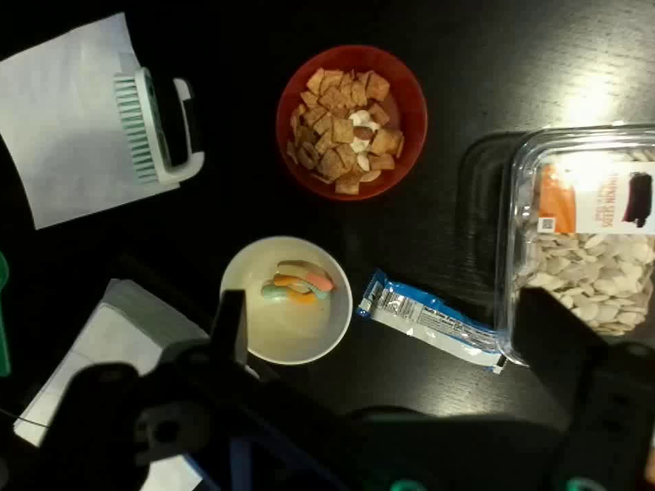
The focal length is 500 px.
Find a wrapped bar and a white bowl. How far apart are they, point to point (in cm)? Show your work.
Wrapped bar: at (436, 320), depth: about 45.9 cm
White bowl: at (293, 344), depth: about 45.8 cm
Gap across the image: about 13.3 cm
Depth gap = 45.9 - 45.8 = 0.1 cm
Distance = sqrt(gap across the image^2 + depth gap^2) = sqrt(13.3^2 + 0.1^2) = 13.3 cm
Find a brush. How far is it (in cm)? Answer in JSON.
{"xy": [149, 129], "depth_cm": 44.9}
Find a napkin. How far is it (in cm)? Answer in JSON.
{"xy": [54, 116], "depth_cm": 50.3}
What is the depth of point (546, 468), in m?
0.077
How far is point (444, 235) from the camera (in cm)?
45.6
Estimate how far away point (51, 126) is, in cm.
50.6
